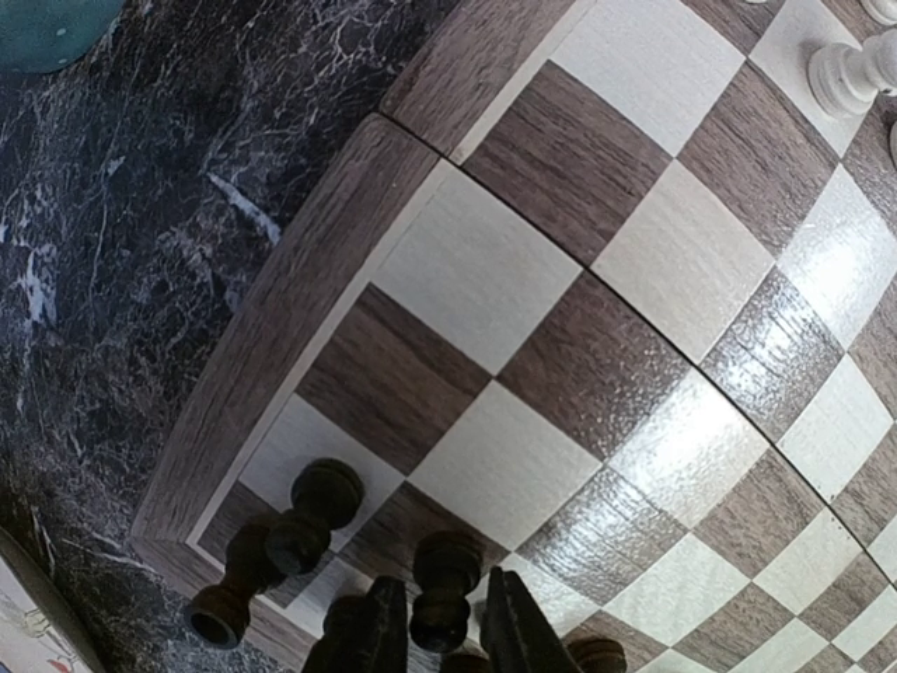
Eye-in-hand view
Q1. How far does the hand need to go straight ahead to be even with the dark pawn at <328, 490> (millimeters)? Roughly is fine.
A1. 11 mm

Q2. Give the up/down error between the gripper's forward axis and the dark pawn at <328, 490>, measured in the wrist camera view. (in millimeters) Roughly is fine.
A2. up: 20 mm

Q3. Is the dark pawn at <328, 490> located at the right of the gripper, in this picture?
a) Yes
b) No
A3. b)

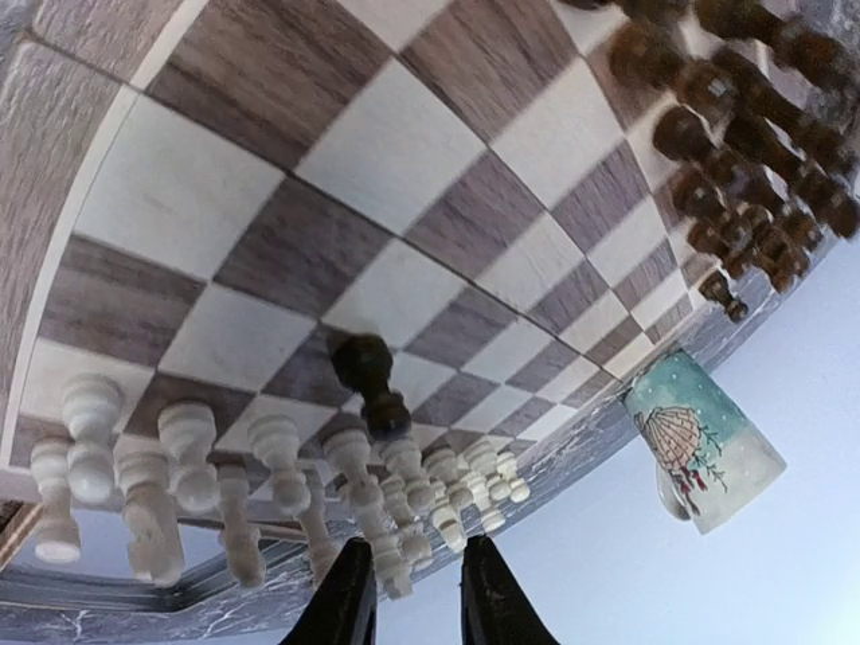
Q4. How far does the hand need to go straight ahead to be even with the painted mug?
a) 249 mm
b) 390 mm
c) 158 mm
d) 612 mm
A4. c)

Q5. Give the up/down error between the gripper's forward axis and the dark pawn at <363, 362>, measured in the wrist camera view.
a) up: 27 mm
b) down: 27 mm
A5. a)

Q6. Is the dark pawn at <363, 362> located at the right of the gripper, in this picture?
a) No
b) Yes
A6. a)

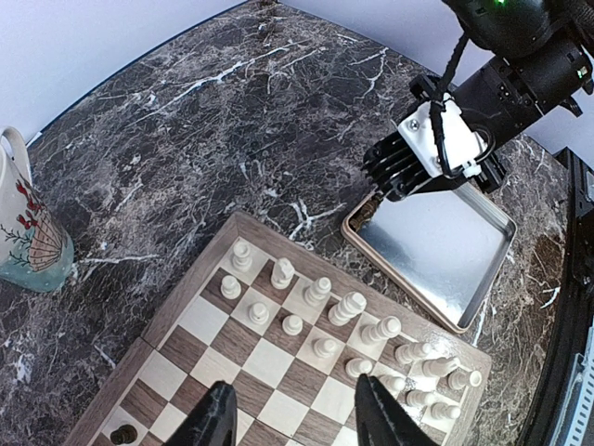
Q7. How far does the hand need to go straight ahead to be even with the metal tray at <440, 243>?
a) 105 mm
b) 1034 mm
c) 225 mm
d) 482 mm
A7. c)

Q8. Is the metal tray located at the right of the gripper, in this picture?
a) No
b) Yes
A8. b)

